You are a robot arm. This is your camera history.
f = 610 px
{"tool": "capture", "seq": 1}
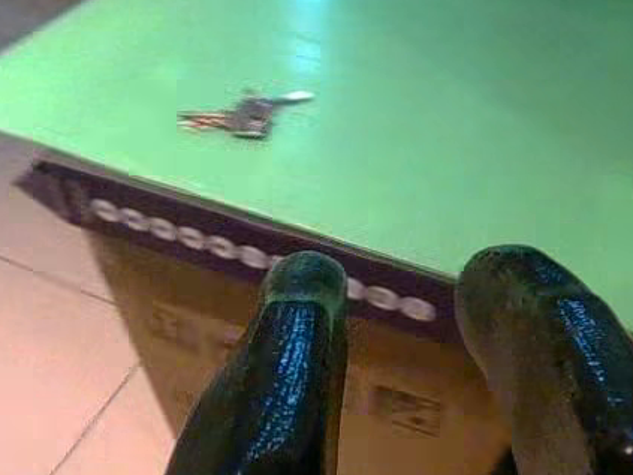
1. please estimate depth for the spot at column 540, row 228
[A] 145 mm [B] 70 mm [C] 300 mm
[C]
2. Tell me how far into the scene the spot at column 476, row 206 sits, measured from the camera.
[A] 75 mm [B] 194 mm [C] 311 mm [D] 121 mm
[C]
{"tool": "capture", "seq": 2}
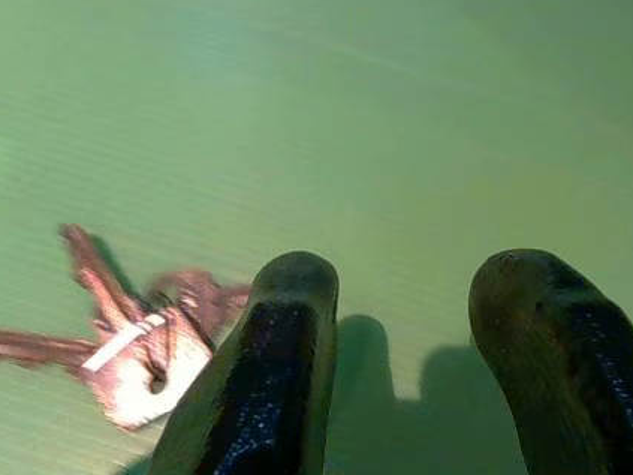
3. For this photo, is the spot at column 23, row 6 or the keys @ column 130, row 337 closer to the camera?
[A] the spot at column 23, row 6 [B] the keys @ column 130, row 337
[B]
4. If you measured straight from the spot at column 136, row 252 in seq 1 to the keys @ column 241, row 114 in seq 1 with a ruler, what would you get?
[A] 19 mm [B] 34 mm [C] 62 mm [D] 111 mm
[D]
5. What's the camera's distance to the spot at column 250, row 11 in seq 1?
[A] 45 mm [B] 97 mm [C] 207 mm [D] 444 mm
[D]
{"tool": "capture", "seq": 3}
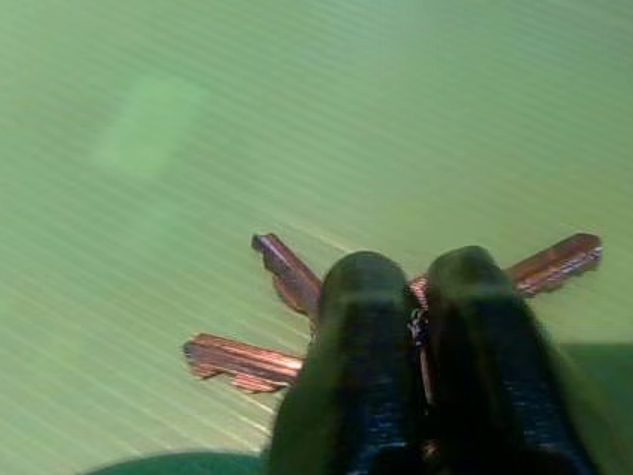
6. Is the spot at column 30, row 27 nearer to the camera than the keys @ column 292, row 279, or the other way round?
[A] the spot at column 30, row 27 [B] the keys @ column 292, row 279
[B]
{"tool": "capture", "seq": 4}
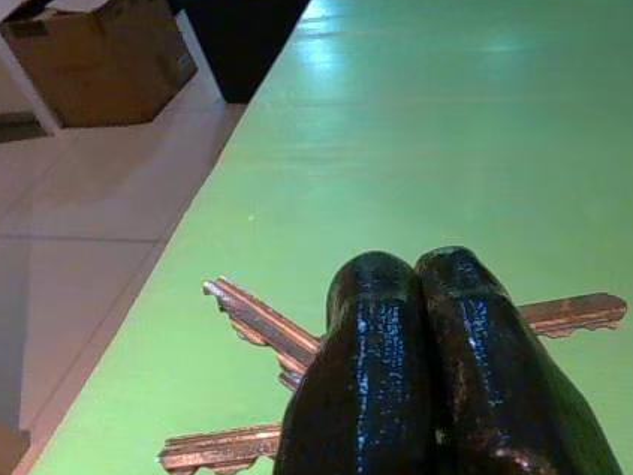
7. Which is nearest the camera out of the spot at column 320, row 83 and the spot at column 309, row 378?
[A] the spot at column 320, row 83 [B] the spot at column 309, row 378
[B]
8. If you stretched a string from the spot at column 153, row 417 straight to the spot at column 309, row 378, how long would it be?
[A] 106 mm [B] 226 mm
[B]
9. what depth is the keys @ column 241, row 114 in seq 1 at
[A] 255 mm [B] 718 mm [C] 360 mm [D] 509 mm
[C]
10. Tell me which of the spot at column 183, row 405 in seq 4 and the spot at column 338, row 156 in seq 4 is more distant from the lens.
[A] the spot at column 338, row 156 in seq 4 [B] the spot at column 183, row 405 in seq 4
[A]
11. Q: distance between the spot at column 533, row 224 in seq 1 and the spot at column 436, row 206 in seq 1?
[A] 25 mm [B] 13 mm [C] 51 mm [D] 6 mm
[C]
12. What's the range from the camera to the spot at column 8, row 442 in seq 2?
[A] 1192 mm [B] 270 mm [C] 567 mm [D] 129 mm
[D]
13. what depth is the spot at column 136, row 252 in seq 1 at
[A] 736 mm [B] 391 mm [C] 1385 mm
[B]
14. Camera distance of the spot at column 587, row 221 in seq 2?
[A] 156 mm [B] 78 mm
[A]
